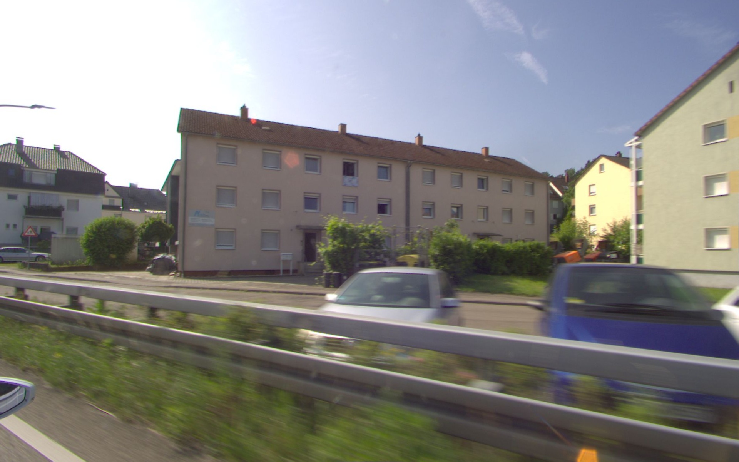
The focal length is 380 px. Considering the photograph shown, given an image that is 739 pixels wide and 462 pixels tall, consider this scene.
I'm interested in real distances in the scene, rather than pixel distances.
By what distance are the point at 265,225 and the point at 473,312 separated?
17206 mm

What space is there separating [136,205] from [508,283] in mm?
72938

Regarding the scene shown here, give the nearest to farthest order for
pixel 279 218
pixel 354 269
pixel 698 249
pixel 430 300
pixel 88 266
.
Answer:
pixel 430 300
pixel 354 269
pixel 698 249
pixel 279 218
pixel 88 266

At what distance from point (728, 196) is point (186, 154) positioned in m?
29.5

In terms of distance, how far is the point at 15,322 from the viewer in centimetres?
597

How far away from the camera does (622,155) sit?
54187mm

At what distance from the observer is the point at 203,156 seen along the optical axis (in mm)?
23807

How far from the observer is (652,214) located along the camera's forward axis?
71.1 ft

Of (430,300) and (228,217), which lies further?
(228,217)

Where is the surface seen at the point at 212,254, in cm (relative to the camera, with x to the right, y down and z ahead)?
(-997, 98, 2388)

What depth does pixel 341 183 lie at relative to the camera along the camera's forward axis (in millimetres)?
27704

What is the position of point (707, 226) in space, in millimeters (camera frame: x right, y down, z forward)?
(17265, -549, 19354)

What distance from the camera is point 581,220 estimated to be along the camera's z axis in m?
56.3

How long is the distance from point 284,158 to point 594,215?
47.4 m

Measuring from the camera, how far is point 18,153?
45.0m

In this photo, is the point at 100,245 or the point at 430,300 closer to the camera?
the point at 430,300

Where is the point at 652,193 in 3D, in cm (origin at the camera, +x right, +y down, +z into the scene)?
(1623, -247, 2167)

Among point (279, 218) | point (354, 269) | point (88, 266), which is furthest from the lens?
point (88, 266)

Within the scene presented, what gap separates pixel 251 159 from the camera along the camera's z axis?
2504 centimetres

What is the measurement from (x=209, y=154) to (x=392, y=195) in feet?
43.6

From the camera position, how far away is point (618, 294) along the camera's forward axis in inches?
222

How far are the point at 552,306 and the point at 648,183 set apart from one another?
73.1 ft

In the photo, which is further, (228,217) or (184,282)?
(228,217)
